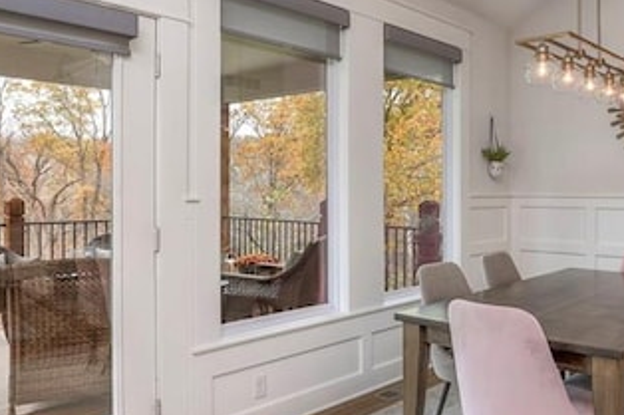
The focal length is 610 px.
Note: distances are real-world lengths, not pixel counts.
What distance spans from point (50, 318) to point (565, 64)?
8.08ft

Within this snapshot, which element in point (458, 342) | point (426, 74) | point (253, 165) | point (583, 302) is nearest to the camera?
point (458, 342)

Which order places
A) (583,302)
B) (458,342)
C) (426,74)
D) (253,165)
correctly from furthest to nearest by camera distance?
(426,74) → (253,165) → (583,302) → (458,342)

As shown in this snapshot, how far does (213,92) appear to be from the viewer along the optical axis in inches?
123

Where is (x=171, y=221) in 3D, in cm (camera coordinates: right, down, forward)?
(-63, 6, 302)

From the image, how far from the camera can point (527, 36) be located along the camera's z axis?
4952 millimetres

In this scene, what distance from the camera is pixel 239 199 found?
338 centimetres

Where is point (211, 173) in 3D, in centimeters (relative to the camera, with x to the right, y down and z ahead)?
(-47, -17, 315)

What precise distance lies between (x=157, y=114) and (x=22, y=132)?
1.76 feet

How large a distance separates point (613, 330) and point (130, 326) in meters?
2.06

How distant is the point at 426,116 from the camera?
4524 mm

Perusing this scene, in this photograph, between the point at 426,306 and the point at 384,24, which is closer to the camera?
the point at 426,306

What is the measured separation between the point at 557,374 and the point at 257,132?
2096 mm

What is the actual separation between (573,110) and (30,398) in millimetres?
4027

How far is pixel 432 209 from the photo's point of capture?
182 inches

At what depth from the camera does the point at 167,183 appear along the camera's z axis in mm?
2998

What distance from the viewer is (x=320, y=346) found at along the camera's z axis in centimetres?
362

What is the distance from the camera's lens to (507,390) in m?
2.05

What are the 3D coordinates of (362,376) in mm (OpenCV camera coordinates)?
(335, 1057, 3866)

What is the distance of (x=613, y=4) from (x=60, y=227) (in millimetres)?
4051

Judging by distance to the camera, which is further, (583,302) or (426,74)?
(426,74)

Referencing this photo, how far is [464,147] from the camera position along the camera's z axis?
464cm

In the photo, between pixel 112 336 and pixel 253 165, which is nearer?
pixel 112 336
